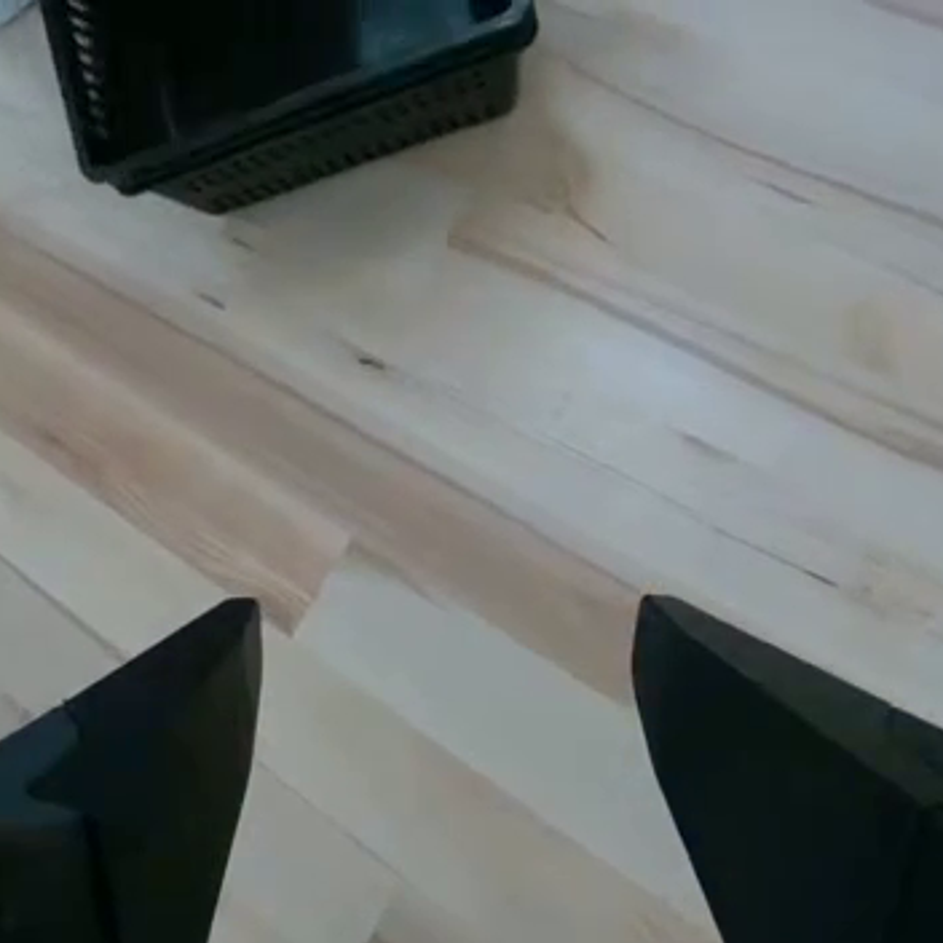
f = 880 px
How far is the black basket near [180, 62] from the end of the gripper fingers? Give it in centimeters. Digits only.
35.2

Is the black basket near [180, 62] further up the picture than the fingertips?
yes

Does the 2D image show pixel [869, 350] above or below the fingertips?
above

